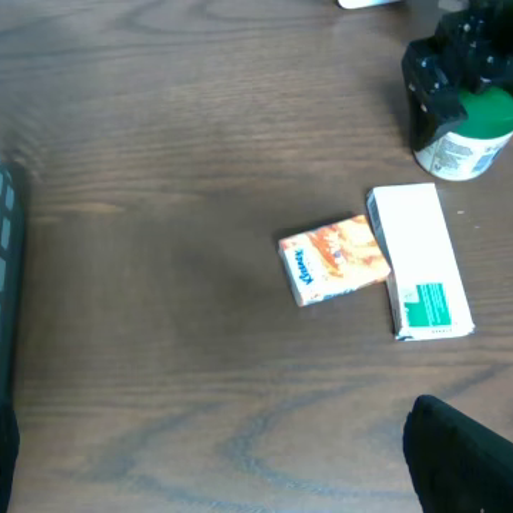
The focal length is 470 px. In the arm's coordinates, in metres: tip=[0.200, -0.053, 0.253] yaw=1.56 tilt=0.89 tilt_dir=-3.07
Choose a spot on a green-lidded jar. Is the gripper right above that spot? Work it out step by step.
Green-lidded jar: at (458, 157)
Going straight down, the gripper lands at: (245, 455)
Offset right in the image: about 0.180 m
Offset up in the image: about 0.223 m
Image right, in the arm's axes = (cos(yaw), sin(yaw)) = (cos(1.56), sin(1.56)) = (0.011, 1.000)
Image up, in the arm's axes = (-sin(yaw), cos(yaw)) = (-1.000, 0.011)
Move = offset right * image right + offset up * image up = 0.180 * (0.011, 1.000) + 0.223 * (-1.000, 0.011) = (-0.221, 0.182) m
Goal = tip + move = (0.200, -0.053) + (-0.221, 0.182) = (-0.021, 0.129) m
Distance to move = sqrt((-0.221)^2 + 0.182^2) = 0.286 m
Lined up (within 0.02 m)? 0.286 >= 0.02, so no
